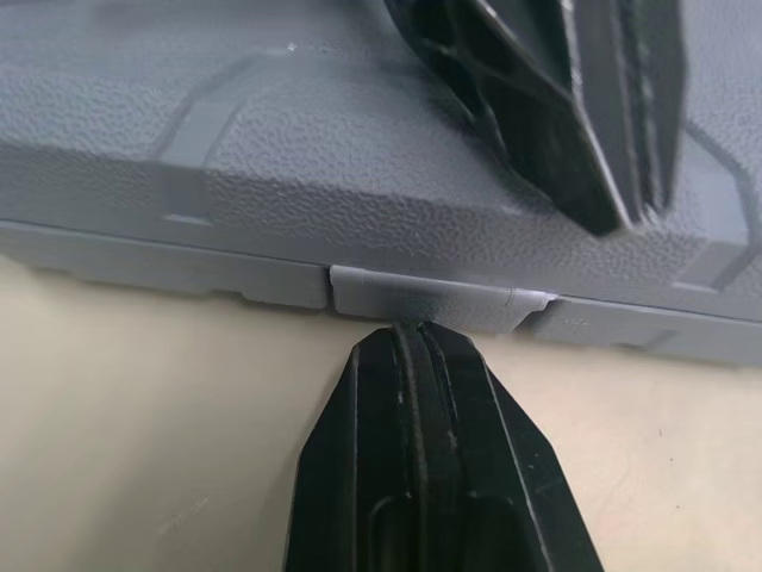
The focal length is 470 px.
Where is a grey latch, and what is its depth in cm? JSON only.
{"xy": [423, 298], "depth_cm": 8.5}
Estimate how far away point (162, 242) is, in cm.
8.4
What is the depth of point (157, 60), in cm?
7.6
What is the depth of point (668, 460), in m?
0.10
